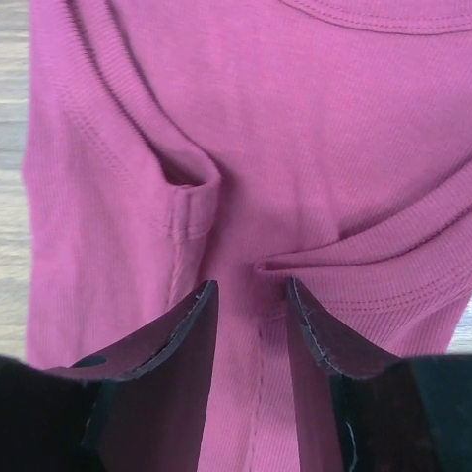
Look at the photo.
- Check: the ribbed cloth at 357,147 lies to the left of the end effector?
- No
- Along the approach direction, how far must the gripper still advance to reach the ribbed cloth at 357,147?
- The fingertips would come level with the ribbed cloth at 357,147 after a forward move of 4.6 centimeters.
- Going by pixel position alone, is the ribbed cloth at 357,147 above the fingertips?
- Yes.
